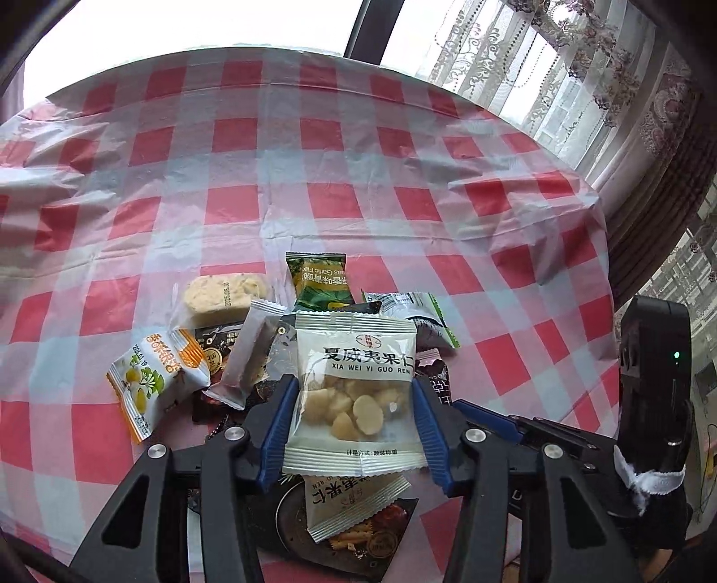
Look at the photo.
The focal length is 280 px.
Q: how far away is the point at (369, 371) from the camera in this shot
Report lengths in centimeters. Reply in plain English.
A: The range from the camera to the point at (369, 371) is 11.9 cm.
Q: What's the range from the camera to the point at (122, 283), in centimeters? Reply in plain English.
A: From where the picture was taken, the point at (122, 283) is about 17.0 cm away.
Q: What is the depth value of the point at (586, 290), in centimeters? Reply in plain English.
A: The estimated depth of the point at (586, 290) from the camera is 28.5 cm.
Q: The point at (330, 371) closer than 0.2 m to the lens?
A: Yes.
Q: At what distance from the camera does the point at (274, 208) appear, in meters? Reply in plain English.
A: From the lens, the point at (274, 208) is about 0.262 m away.
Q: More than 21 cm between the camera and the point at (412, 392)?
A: No.
